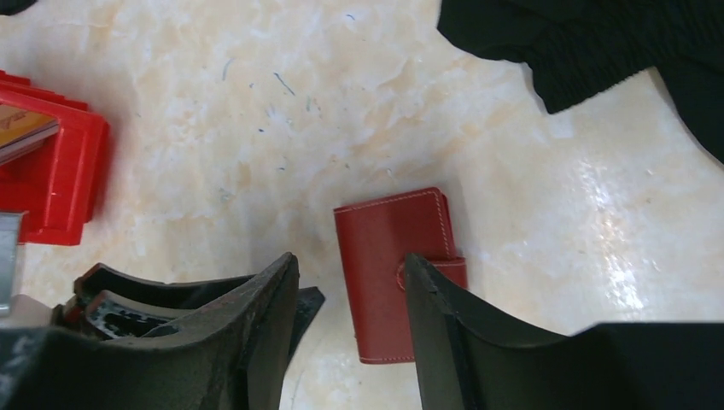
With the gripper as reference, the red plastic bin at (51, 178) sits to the left.
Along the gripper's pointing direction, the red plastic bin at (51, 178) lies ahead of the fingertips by 137 mm.
